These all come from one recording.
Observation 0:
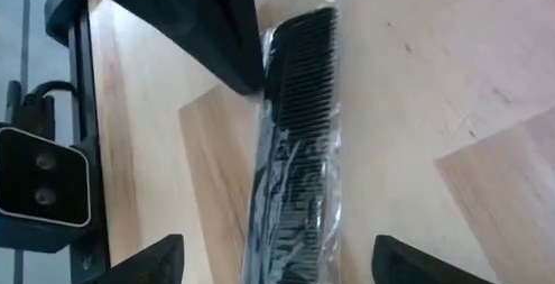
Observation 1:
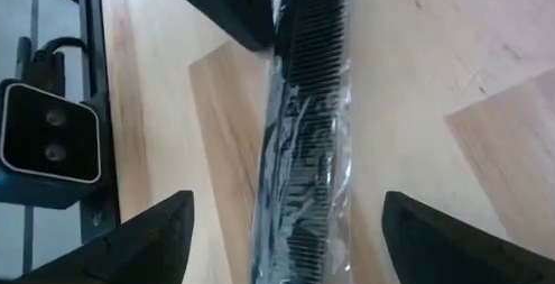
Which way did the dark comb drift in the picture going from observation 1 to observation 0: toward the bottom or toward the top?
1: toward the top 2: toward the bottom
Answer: 2
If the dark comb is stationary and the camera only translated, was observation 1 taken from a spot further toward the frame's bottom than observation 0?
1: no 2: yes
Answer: 2
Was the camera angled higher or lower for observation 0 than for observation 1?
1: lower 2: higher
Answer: 2
